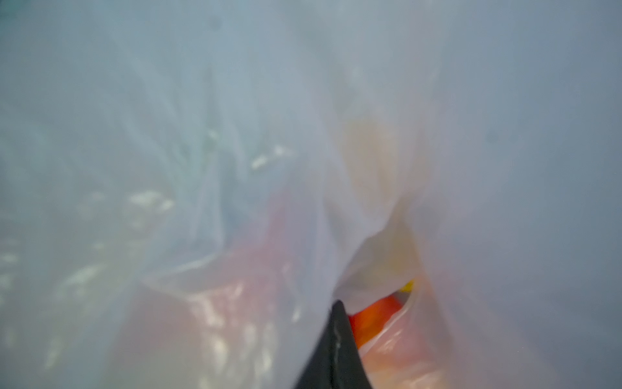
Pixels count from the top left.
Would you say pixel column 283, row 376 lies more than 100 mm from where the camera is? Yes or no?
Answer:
No
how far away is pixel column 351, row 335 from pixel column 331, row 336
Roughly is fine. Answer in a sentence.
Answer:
I'd say 7 mm.
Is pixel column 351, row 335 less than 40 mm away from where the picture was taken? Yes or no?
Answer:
No
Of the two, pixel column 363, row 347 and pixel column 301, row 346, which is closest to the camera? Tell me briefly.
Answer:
Pixel column 301, row 346, it seems.
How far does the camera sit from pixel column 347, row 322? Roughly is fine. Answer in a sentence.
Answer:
Its depth is about 80 mm.
